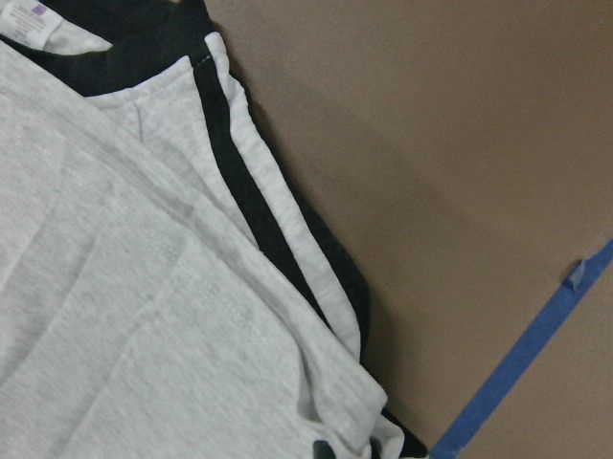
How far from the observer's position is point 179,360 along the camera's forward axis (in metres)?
0.20

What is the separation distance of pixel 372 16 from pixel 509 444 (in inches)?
7.52

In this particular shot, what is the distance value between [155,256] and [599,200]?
190 millimetres

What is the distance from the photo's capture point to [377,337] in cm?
19.1

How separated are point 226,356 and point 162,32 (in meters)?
0.15

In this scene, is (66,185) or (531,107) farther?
(66,185)

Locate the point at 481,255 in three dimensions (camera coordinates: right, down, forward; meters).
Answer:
(0.073, 0.012, 0.186)

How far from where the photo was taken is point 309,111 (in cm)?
19.5

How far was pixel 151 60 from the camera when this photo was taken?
0.20m

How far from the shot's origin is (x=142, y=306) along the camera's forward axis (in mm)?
201

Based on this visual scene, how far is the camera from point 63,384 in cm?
20.6

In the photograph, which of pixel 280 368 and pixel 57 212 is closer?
pixel 280 368

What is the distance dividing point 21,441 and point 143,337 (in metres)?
0.08

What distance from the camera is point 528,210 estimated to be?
0.605ft

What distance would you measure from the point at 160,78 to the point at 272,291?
0.11 metres

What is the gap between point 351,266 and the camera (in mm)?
191

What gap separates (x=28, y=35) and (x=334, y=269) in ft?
0.59

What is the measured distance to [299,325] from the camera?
0.597ft

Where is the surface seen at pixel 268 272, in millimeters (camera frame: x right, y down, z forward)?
(-17, 19, 190)

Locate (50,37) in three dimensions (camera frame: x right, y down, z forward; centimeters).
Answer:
(-12.1, -9.0, 20.7)
